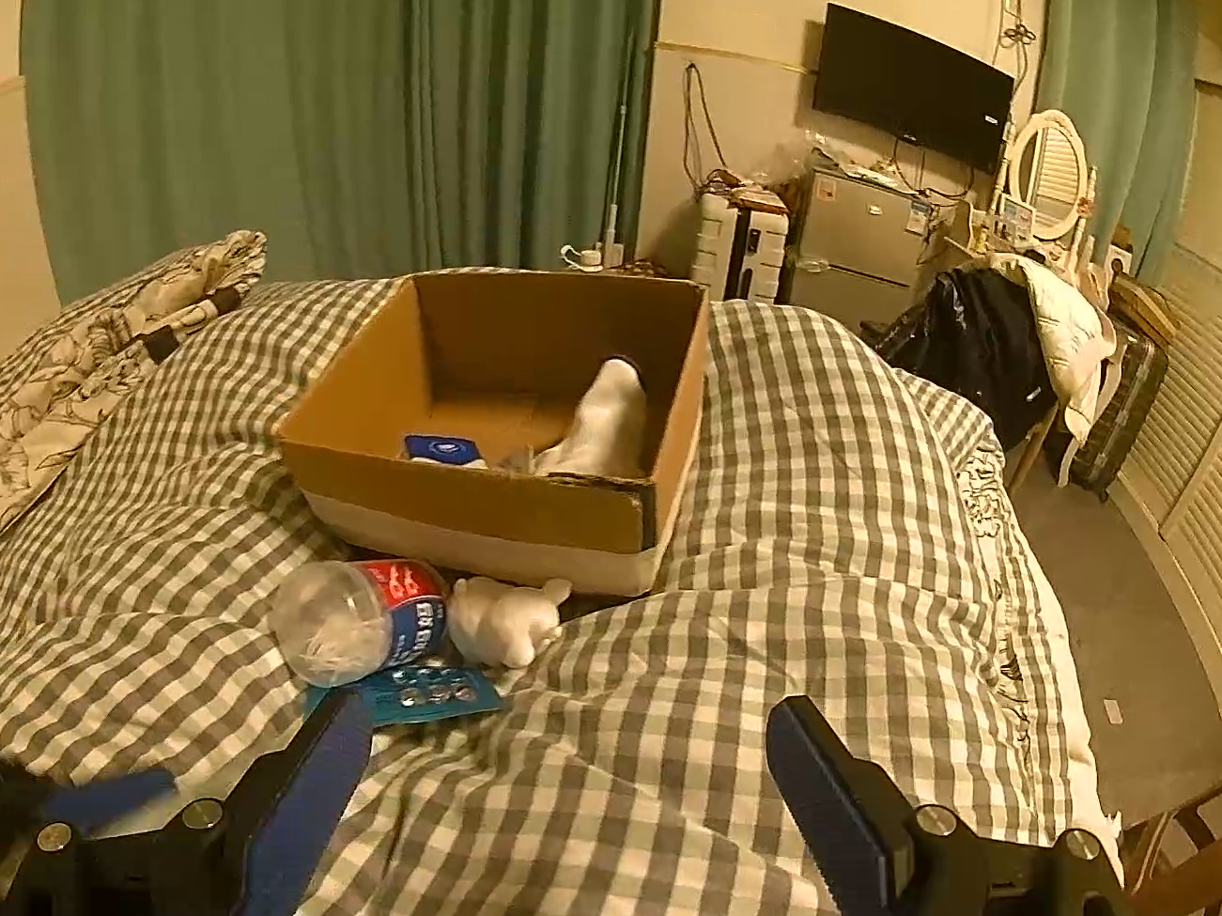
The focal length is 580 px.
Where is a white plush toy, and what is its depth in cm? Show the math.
Position in the image: (505, 619)
Opposite edges: (507, 669), (509, 586)
Span in pixels = √((509 − 507)² + (669 − 586)²) = 83 px
True span ≈ 4.5 cm
Distance = focal length × true span / span in pixels = 580 × 4.5 / 83 = 31.4 cm
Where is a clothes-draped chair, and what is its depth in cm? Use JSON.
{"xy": [1022, 351], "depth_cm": 82.3}
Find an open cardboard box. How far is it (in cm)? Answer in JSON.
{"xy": [477, 502], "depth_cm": 27.8}
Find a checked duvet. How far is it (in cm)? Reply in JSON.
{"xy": [665, 849], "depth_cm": 16.6}
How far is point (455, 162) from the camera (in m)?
1.876
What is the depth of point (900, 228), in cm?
139.1
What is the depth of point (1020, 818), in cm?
16.4
